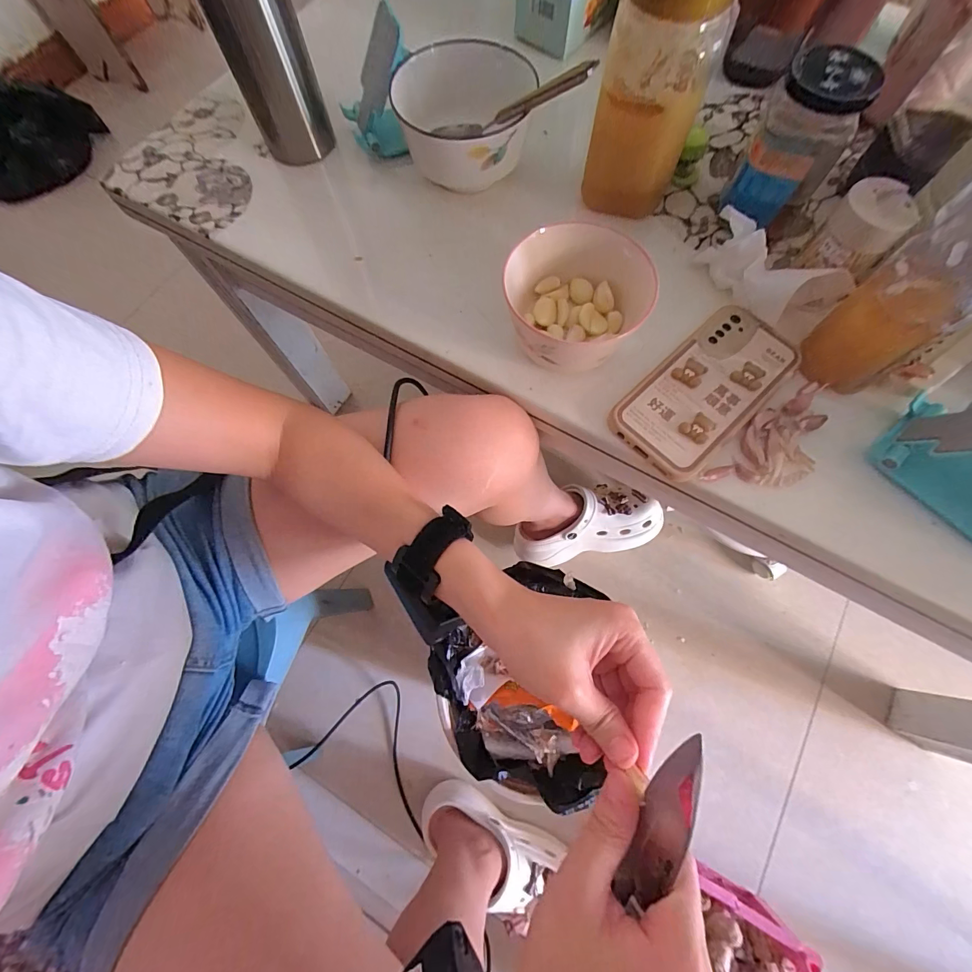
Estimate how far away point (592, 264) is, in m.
0.300
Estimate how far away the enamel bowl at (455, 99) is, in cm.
38.8
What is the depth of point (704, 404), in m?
0.323
